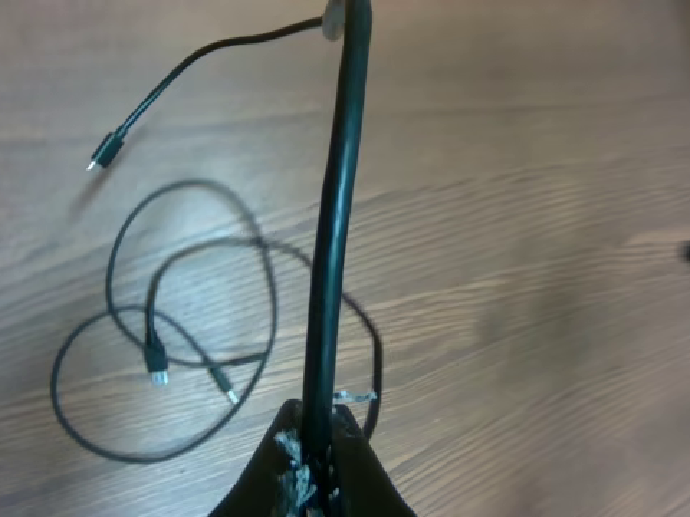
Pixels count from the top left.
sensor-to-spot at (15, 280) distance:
36.5 centimetres
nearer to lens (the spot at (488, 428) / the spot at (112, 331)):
the spot at (112, 331)
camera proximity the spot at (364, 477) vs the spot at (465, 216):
the spot at (364, 477)
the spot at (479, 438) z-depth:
54.1 centimetres
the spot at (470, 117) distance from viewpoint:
58.2 centimetres
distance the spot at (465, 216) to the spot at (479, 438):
25.9 centimetres
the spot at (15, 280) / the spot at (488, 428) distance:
50.5 centimetres
